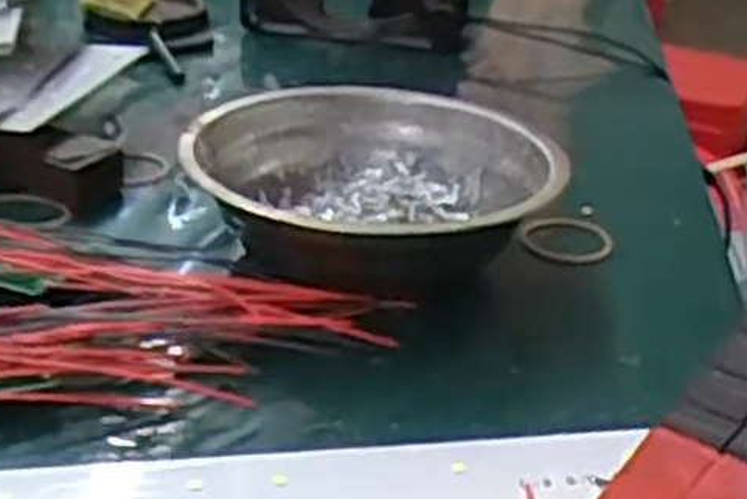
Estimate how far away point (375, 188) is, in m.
0.362
